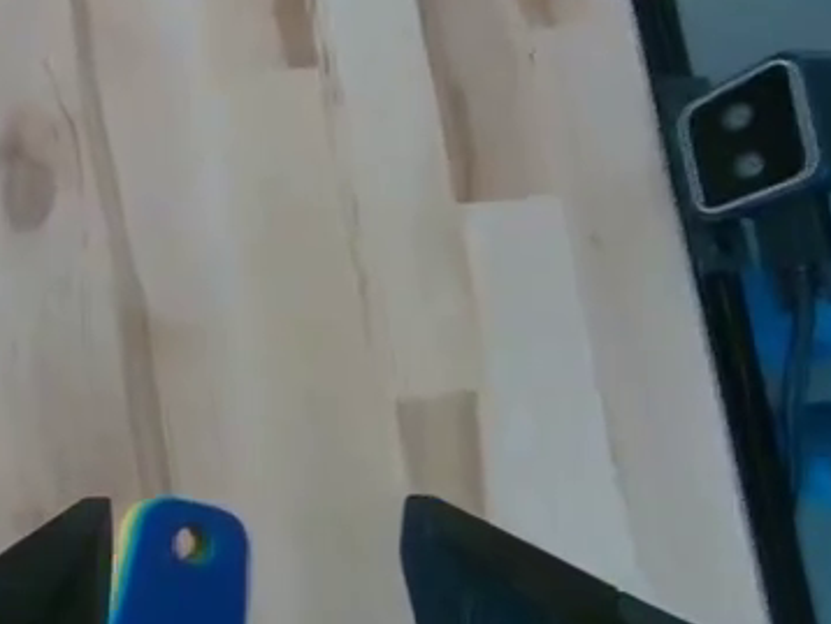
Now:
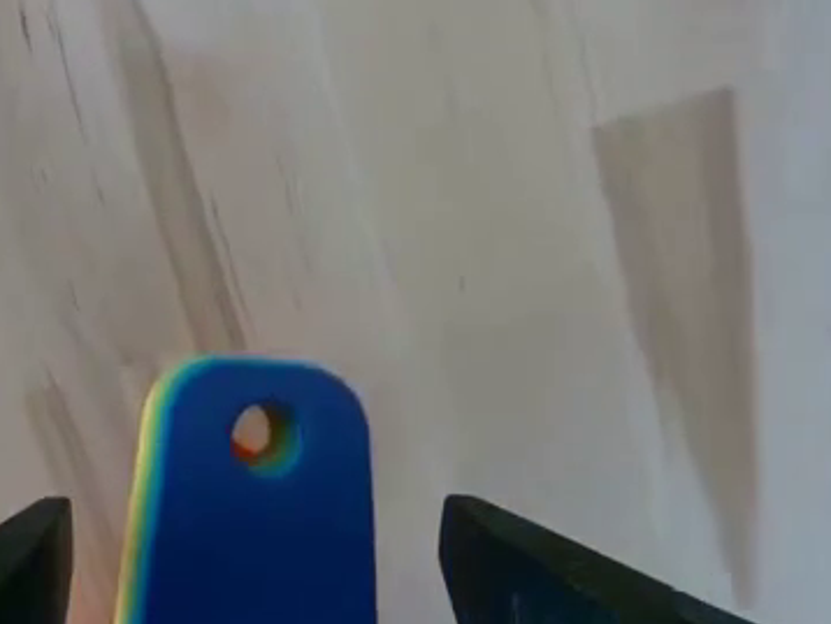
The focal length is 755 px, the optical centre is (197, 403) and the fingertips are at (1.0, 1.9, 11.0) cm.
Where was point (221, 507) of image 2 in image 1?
[163, 589]
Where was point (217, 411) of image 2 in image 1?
[164, 528]
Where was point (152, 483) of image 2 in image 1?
[125, 570]
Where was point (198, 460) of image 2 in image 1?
[152, 557]
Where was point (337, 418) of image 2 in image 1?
[232, 541]
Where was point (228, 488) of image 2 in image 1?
[168, 576]
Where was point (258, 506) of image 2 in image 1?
[184, 590]
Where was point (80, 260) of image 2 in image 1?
[73, 429]
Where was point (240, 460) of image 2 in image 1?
[175, 559]
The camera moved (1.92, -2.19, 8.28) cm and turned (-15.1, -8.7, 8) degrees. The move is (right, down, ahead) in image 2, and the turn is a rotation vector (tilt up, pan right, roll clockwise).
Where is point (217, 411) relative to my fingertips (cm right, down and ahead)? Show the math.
Match in image 1: (164, 528)
Lens distortion: small
Without the rotation = (164, 528) rotated by (15.1, 8.7, -8) degrees = (283, 323)
Disparity in y = 323 - 411 = -88 px
Pixels from centre = 323 - 403 = -80 px
Depth = (focal length · move down - pixels from centre · move ahead) / disparity = (755 · (-2.19) - (-80) · 8.28) / (-88) = (-1653.45 - (-662.4)) / (-88) = -991.05 / (-88) = 11.3 cm
Right of the camera = (x - centre x) · depth / focal length = (217 - 197) · 11.3 / 755 = 0.3 cm
Down from the camera = (y - centre y) · depth / focal length = (411 - 403) · 11.3 / 755 = 0.1 cm
Offset = (right, down, depth) - fingertips = (0.3, 0.1, 11.3) - (1.0, 1.9, 11.0) = (-0.7, -1.8, 0.3) cm
Is that point where the fingertips would close? maybe
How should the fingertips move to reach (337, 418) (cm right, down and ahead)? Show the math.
Match in image 1: (232, 541)
Lens distortion: small
Without the rotation = (232, 541) rotated by (15.1, 8.7, -8) degrees = (353, 327)
Disparity in y = 327 - 418 = -91 px
Pixels from centre = 327 - 403 = -76 px
Depth = (focal length · move down - pixels from centre · move ahead) / disparity = (755 · (-2.19) - (-76) · 8.28) / (-91) = (-1653.45 - (-629.28)) / (-91) = -1024.17 / (-91) = 11.3 cm
Right of the camera = (x - centre x) · depth / focal length = (337 - 197) · 11.3 / 755 = 2.1 cm
Down from the camera = (y - centre y) · depth / focal length = (418 - 403) · 11.3 / 755 = 0.2 cm
Offset = (right, down, depth) - fingertips = (2.1, 0.2, 11.3) - (1.0, 1.9, 11.0) = (1.1, -1.7, 0.3) cm
Is that point where the fingertips would close? maybe
